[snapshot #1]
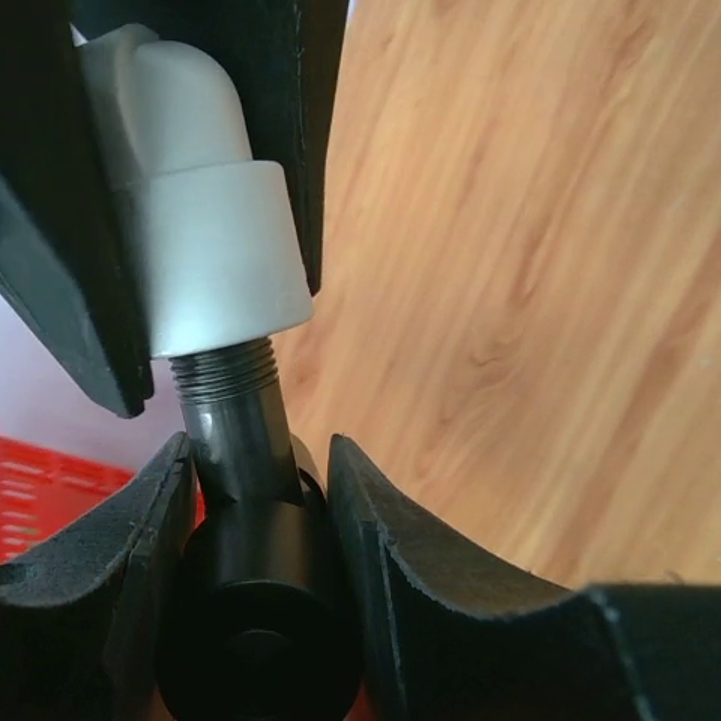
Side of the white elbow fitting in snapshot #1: left.
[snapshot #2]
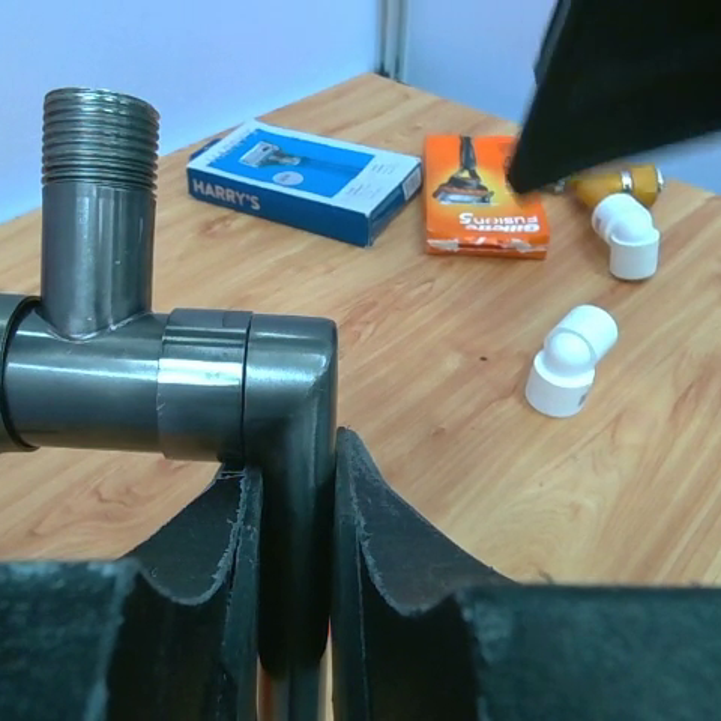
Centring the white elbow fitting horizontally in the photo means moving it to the left.
